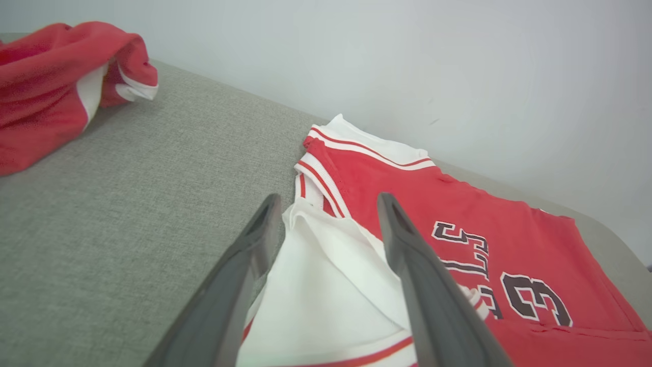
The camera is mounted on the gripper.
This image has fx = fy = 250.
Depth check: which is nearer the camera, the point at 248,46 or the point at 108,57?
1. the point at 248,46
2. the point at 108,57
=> 2.
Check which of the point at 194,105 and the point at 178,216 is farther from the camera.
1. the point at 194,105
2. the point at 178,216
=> 1.
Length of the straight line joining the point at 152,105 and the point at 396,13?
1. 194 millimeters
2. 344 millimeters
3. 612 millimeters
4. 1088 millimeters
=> 2.
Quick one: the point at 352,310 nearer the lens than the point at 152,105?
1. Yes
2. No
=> 1.
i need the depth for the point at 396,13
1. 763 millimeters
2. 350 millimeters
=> 2.
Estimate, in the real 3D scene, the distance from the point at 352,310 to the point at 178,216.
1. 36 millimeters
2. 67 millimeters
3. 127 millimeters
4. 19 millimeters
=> 3.
